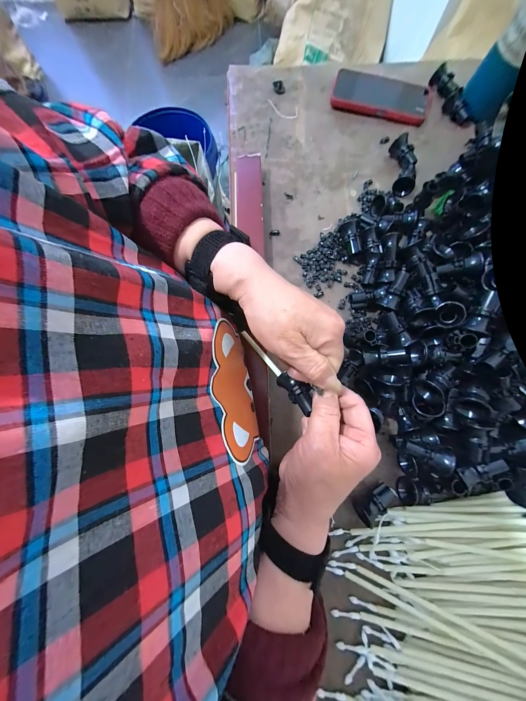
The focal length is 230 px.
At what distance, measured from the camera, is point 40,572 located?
3.64 inches

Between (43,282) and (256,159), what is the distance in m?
0.383

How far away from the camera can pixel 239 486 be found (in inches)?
6.95

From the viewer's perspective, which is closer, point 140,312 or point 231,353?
point 140,312

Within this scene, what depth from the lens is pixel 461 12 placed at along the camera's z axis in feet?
2.044

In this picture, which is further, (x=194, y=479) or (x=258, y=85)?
(x=258, y=85)

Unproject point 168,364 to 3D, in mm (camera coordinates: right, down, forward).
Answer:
(-62, 10, 151)

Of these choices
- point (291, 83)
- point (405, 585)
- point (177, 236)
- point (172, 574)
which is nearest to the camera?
point (172, 574)

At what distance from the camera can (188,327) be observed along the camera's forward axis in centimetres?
17.3

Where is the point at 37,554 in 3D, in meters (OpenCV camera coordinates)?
(-0.091, 0.082, 0.092)

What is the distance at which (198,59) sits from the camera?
52.16 inches

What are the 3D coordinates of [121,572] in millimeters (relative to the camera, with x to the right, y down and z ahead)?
(-68, 107, 111)

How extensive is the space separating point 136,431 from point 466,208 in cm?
47.4

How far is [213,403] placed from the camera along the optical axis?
0.621ft

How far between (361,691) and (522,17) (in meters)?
0.843

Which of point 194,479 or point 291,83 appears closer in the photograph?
point 194,479

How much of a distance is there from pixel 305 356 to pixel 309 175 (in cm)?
35.8

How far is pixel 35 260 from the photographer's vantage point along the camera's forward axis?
10.2 centimetres

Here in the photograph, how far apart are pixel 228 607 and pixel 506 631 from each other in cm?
28.7

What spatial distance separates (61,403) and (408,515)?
0.346m

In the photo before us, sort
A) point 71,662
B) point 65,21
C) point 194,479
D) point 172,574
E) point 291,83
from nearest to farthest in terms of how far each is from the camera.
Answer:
point 71,662
point 172,574
point 194,479
point 291,83
point 65,21

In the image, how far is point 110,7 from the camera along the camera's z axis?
1264 mm

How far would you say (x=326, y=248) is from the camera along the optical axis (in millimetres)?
348
